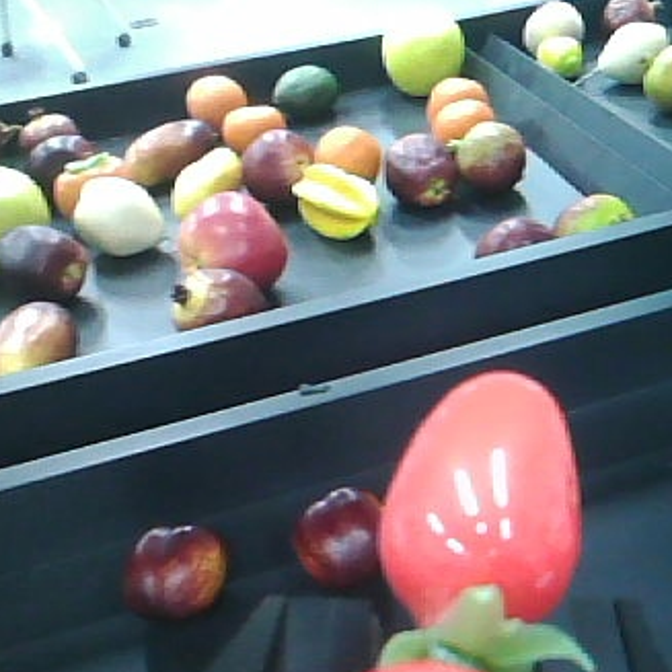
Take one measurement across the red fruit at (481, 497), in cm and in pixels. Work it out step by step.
True size: about 2.9 cm
Opposite edges: (385, 502), (578, 494)
Size in pixels = sqrt((578 - 385)^2 + (502 - 494)^2) = 193 px
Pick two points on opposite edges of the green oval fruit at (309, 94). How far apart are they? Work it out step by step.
True size: about 8.1 cm
Opposite edges: (277, 78), (334, 106)
Size in pixels = sqrt((334 - 277)^2 + (106 - 78)^2) = 64 px
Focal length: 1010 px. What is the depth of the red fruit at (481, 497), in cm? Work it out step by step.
Depth = focal length * true size / size in pixels = 1010 * 2.9 / 193 = 15.2 cm
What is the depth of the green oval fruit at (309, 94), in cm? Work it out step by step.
Depth = focal length * true size / size in pixels = 1010 * 8.1 / 64 = 127.8 cm
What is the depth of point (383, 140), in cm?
126.7
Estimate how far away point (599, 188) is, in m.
1.07
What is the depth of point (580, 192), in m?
1.10
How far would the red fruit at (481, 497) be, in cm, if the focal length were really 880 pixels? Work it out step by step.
Depth = focal length * true size / size in pixels = 880 * 2.9 / 193 = 13.2 cm
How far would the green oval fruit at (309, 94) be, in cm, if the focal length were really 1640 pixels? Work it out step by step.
Depth = focal length * true size / size in pixels = 1640 * 8.1 / 64 = 207.6 cm
